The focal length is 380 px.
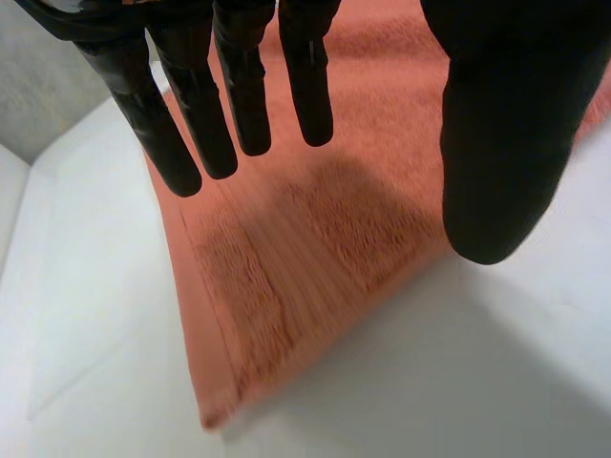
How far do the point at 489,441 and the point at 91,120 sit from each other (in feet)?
2.13

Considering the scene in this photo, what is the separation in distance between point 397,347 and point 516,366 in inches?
1.49

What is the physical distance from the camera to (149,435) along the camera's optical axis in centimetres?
16.4

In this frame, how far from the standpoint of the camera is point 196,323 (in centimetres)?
18.8

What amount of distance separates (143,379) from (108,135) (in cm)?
38.8

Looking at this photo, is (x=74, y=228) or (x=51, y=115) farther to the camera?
(x=51, y=115)

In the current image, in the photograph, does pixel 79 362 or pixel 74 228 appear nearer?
pixel 79 362

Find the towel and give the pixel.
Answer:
(315, 219)

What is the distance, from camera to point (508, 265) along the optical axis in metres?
0.13

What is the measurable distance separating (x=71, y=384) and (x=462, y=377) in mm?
206

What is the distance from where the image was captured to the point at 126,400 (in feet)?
0.59

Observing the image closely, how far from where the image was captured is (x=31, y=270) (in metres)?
0.33

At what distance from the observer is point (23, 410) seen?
21.8 centimetres

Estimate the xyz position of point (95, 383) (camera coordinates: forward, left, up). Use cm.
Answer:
(19.9, 11.2, -8.1)

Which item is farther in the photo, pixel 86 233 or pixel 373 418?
pixel 86 233

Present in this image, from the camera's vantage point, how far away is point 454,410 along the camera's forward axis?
0.12 m

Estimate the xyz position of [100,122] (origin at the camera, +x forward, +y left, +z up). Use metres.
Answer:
(0.538, 0.297, 0.159)

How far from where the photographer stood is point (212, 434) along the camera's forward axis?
0.15m
